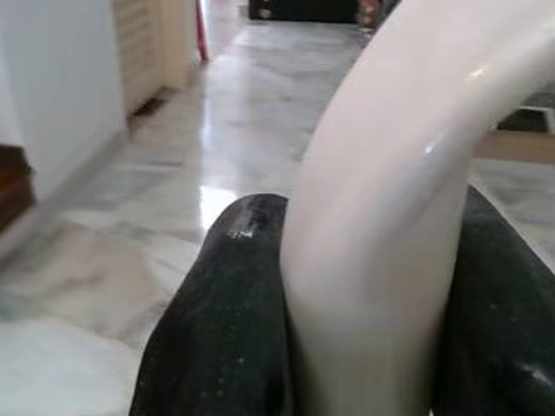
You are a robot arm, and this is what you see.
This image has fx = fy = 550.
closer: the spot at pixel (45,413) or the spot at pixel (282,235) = the spot at pixel (282,235)
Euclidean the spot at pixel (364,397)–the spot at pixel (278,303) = 1.7cm
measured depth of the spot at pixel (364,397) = 6.8cm
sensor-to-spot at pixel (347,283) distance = 5.9cm
